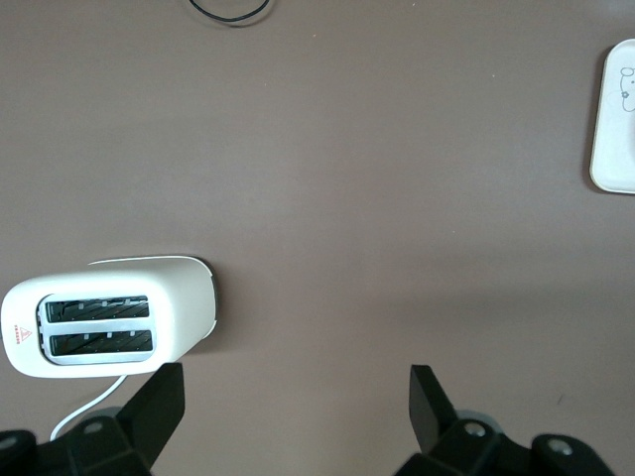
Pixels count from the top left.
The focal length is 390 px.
**Question:** Check whether the distance from the camera to the surface at (421, 211) is below 24 centimetres. (yes/no)
**Answer:** No

**Question:** Check whether the distance from the camera to the surface at (175, 174) is below 100 centimetres. (yes/no)
**Answer:** Yes

**Question:** Check whether the distance from the camera to the surface at (147, 284) is below 83 centimetres. (yes/no)
**Answer:** Yes

**Question:** Check whether the distance from the camera to the surface at (336, 323) is below 20 centimetres. (yes/no)
**Answer:** No

**Question:** Check whether the distance from the camera to the surface at (524, 435) is below 40 centimetres. (yes/no)
**Answer:** No

